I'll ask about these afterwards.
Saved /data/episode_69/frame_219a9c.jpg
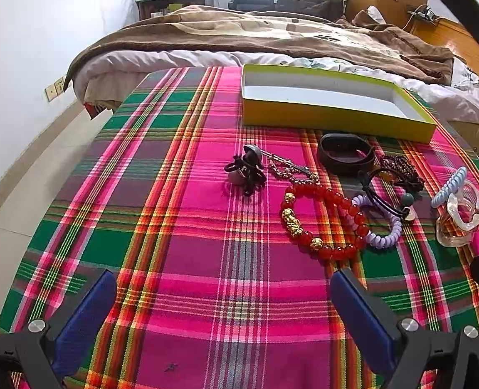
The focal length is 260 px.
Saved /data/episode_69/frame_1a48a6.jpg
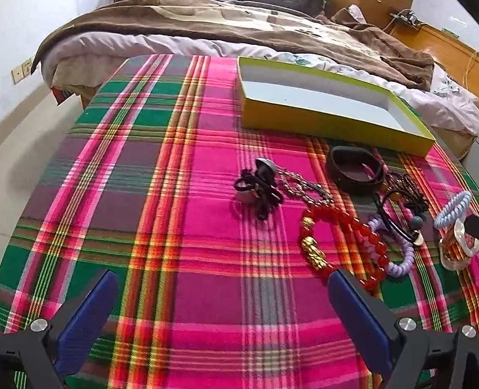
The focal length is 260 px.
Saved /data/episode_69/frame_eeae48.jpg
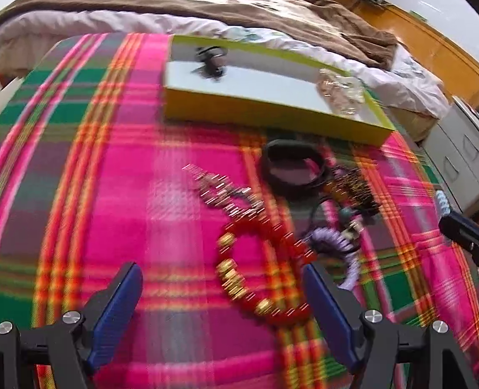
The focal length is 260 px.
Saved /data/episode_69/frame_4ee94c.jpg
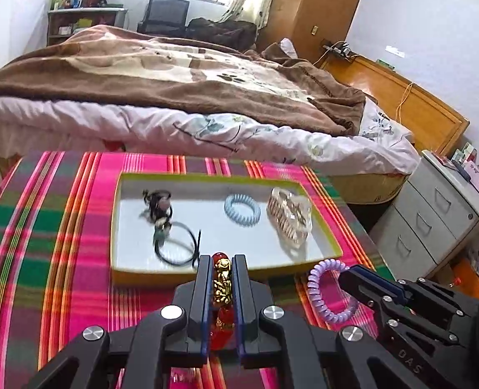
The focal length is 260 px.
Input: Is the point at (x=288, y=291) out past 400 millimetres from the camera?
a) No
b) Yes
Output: a)
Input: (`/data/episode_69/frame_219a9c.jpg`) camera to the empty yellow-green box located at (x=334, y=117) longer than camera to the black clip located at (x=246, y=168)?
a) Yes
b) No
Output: a)
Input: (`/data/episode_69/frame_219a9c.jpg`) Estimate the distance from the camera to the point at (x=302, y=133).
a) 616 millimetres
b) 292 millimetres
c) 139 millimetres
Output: b)
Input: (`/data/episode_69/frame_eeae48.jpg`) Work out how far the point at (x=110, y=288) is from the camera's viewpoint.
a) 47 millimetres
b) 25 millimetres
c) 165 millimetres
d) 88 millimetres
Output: d)
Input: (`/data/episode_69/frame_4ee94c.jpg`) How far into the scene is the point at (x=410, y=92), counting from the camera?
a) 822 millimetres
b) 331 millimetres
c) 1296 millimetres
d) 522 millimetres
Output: c)
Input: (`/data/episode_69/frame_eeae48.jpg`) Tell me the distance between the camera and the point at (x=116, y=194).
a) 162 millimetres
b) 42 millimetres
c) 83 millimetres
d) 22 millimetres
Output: a)
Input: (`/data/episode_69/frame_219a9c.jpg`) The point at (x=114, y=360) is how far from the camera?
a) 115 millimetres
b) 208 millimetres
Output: a)
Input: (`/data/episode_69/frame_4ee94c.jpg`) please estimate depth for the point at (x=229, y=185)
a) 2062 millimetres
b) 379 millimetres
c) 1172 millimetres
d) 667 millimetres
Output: b)
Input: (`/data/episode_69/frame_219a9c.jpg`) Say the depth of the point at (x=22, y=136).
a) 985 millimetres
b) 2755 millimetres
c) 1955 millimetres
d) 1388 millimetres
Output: a)
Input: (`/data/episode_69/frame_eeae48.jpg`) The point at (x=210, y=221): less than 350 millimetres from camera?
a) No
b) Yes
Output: b)
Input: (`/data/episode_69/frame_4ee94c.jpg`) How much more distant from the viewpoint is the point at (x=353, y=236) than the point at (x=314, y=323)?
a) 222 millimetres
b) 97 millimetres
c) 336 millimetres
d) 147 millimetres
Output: d)
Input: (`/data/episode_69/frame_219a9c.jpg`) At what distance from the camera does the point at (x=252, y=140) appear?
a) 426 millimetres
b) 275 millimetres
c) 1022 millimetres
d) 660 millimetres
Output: b)
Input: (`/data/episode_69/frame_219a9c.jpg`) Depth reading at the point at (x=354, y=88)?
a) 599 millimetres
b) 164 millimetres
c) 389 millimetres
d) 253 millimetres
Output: c)
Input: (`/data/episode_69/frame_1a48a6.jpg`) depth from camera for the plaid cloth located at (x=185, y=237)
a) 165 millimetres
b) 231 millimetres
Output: a)
